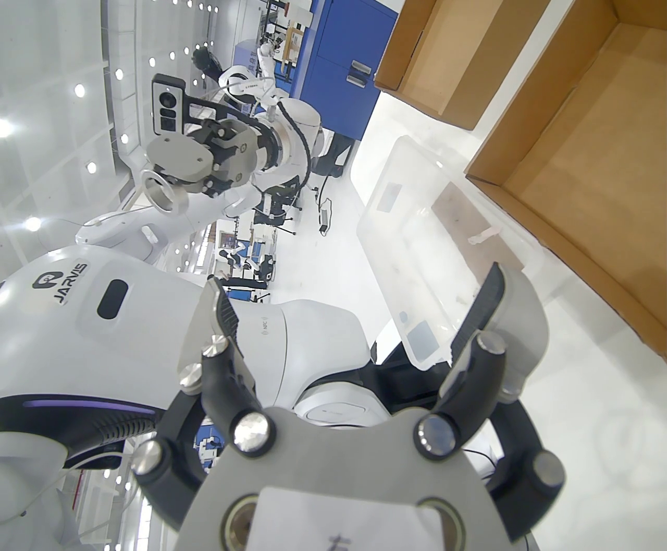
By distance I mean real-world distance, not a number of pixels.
As the crow flies, the spot at pixel (120, 100) to the spot at pixel (130, 40) is 88 cm.
The distance from the camera to the spot at pixel (120, 100) is 357 cm.
As the crow flies, the spot at pixel (101, 47) to the spot at pixel (225, 157) is 508 cm.
The scene depth at the spot at pixel (101, 47) is 298 cm.
